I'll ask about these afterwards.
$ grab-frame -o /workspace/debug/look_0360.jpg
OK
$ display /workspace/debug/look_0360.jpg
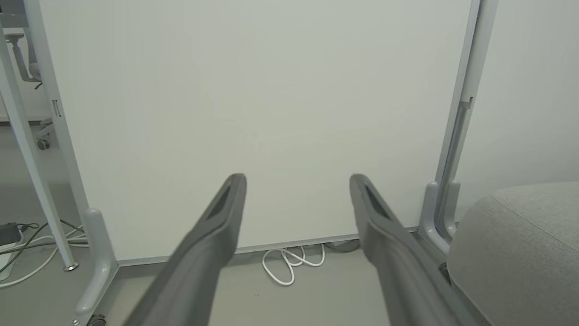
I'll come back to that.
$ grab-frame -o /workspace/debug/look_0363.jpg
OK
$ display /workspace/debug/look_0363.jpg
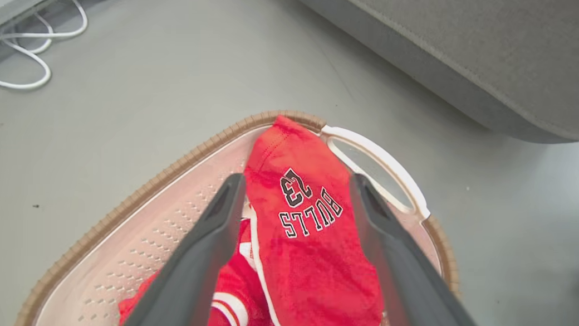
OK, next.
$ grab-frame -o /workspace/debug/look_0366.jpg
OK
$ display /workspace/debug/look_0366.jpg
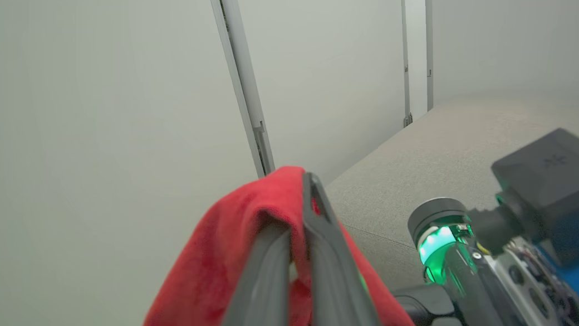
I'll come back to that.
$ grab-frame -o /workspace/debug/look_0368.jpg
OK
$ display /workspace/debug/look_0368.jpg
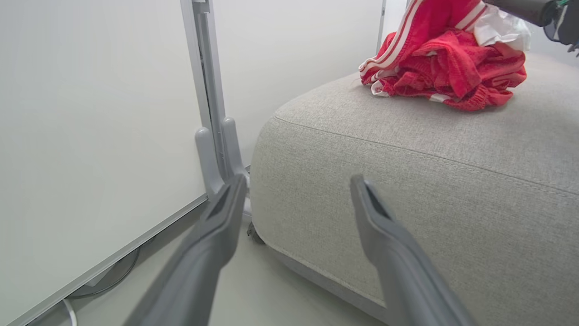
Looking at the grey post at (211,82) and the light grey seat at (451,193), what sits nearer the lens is the light grey seat.
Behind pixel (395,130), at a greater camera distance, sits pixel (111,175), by 0.168 m.
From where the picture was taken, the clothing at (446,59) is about 0.289 m away.
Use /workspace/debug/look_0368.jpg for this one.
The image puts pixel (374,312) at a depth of 0.400 m.
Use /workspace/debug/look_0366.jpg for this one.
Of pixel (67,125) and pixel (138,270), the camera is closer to pixel (67,125).
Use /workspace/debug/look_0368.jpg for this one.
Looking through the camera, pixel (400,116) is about 0.327 m away.
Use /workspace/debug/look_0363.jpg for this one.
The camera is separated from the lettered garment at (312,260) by 0.232 m.
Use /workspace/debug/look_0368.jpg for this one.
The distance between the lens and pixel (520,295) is 0.240 m.
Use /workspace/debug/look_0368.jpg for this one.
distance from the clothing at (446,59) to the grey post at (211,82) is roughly 0.474 m
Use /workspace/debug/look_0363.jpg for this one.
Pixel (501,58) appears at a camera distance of 0.271 m.
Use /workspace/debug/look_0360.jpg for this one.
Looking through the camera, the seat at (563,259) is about 0.383 m away.
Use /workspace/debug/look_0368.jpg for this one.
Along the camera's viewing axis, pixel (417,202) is 0.279 m out.
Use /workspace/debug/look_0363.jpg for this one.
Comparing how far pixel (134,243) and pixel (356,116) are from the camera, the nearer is pixel (134,243).
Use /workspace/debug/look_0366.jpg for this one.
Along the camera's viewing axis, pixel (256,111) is 0.799 m out.
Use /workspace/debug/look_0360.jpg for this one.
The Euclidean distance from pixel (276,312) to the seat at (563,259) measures 0.595 m.
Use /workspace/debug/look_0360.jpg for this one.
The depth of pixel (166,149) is 0.669 m.
